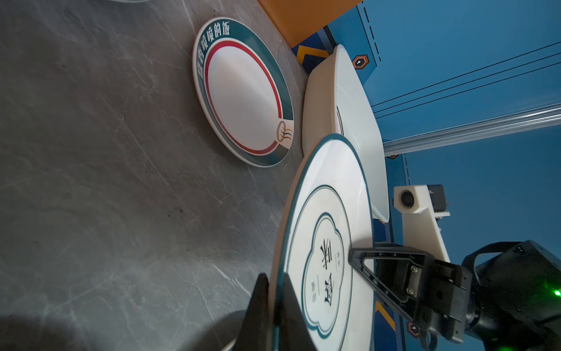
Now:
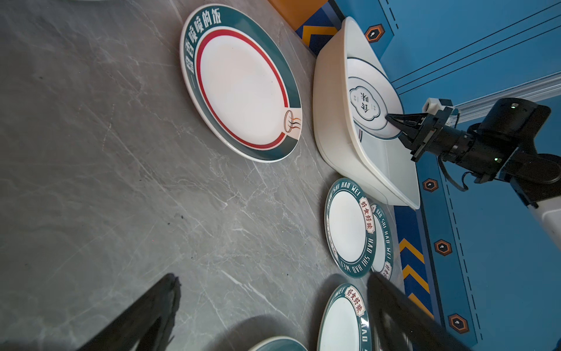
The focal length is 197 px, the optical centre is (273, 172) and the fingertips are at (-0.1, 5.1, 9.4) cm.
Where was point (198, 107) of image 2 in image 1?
[205, 109]
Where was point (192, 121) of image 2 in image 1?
[196, 122]
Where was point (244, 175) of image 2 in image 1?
[239, 177]
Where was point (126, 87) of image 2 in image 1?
[139, 83]
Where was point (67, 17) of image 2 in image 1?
[92, 12]
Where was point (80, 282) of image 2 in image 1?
[84, 264]
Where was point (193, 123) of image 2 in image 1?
[197, 123]
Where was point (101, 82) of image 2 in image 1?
[117, 76]
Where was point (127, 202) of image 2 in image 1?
[132, 192]
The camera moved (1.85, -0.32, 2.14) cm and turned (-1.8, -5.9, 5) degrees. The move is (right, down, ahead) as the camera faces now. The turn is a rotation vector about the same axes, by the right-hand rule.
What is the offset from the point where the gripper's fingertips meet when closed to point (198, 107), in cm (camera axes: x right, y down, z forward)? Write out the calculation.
Same point in image 1: (205, 109)
Lens distortion: small
Corrected for the turn = (205, 109) rotated by (1.8, 5.9, -5) degrees = (221, 109)
Disparity in x = 221 − 198 = 23 px
Pixels from centre = 221 − 273 = -52 px
Depth = (focal length × move right − pixels from centre × move ahead) ÷ disparity = (197 × 1.85 − (-52) × 2.14) ÷ 23 = (364.45 − (-111.28)) ÷ 23 = 475.73 ÷ 23 = 20.7 cm
Right of the camera ≈ -7.8 cm
Down from the camera ≈ -6.3 cm
From the fingertips = (right, down, depth) − fingertips = (-7.8, -6.3, 20.7) − (-0.1, 5.1, 9.4) = (-7.7, -11.4, 11.3) cm
Between the fingers? no
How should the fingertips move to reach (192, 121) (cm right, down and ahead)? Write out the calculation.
Same point in image 1: (196, 122)
Lens distortion: small
Corrected for the turn = (196, 122) rotated by (1.8, 5.9, -5) degrees = (214, 123)
Disparity in x = 214 − 192 = 22 px
Pixels from centre = 214 − 273 = -59 px
Depth = (focal length × move right − pixels from centre × move ahead) ÷ disparity = (197 × 1.85 − (-59) × 2.14) ÷ 22 = (364.45 − (-126.26)) ÷ 22 = 490.71 ÷ 22 = 22.3 cm
Right of the camera ≈ -9.2 cm
Down from the camera ≈ -5.4 cm
From the fingertips = (right, down, depth) − fingertips = (-9.2, -5.4, 22.3) − (-0.1, 5.1, 9.4) = (-9.1, -10.5, 12.9) cm
Between the fingers? no
